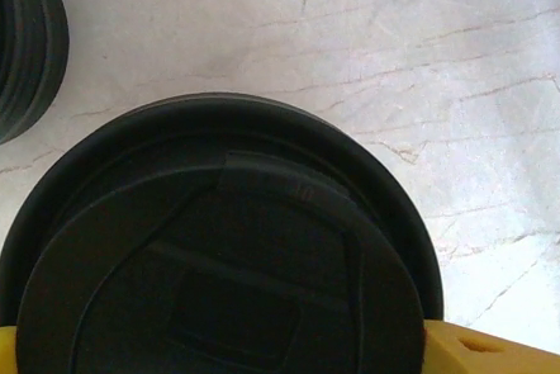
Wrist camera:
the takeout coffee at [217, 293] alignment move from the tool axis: Left by 0.0 centimetres, then up by 1.8 centimetres.
